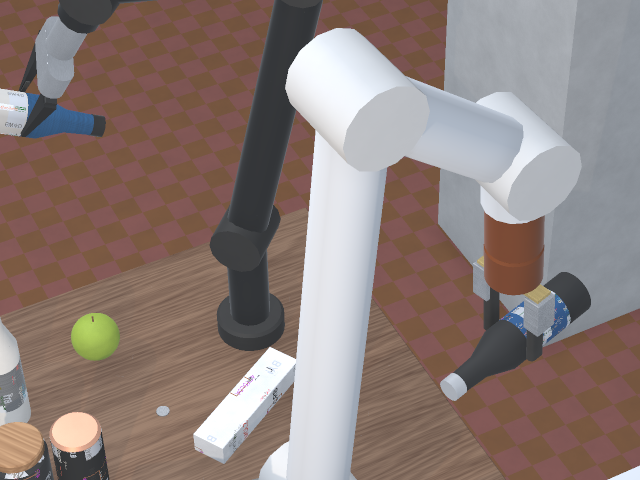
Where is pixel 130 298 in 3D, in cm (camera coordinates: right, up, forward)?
(-27.8, -8.6, 252.7)

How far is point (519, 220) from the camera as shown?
6.357 feet

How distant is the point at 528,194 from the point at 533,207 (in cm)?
2.6

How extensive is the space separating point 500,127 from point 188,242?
1.924 metres

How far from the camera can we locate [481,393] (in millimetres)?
3409

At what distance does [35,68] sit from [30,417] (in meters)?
0.478

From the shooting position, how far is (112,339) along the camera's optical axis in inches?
94.85

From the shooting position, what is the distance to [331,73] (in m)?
1.711

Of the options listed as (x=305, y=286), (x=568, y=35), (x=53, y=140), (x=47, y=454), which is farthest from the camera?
(x=53, y=140)

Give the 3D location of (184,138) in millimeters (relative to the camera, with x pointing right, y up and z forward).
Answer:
(-313, 235, 3977)

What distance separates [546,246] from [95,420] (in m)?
1.331

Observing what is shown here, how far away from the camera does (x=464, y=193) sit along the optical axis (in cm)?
357.1

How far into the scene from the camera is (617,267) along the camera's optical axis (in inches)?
135.12

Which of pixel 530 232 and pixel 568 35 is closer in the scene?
pixel 530 232

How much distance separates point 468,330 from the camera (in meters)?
3.531

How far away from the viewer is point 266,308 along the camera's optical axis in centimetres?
243.3

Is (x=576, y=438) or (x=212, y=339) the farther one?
(x=576, y=438)
